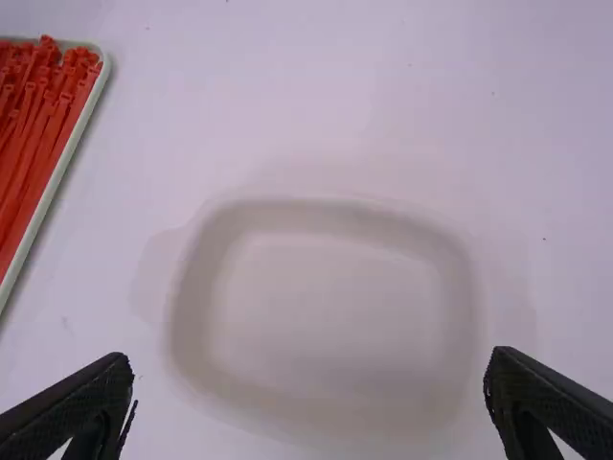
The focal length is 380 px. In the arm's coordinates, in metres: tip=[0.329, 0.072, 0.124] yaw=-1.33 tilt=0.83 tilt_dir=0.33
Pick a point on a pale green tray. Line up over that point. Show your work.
Pale green tray: pixel (29, 237)
Going straight down, the gripper lands at: (337, 377)
Offset right in the image ≈ -0.238 m
Offset up in the image ≈ 0.105 m
Image right, in the arm's axes = (cos(yaw), sin(yaw)) = (cos(-1.33), sin(-1.33)) = (0.238, -0.971)
Image up, in the arm's axes = (-sin(yaw), cos(yaw)) = (0.971, 0.238)
Move = offset right × image right + offset up × image up = -0.238 × (0.238, -0.971) + 0.105 × (0.971, 0.238) = (0.045, 0.256) m
Goal = tip + move = (0.329, 0.072) + (0.045, 0.256) = (0.374, 0.328) m
Distance to move = √(0.045² + 0.256²) = 0.260 m
Lined up already (within 0.02 m)? 0.260 ≥ 0.02, so no
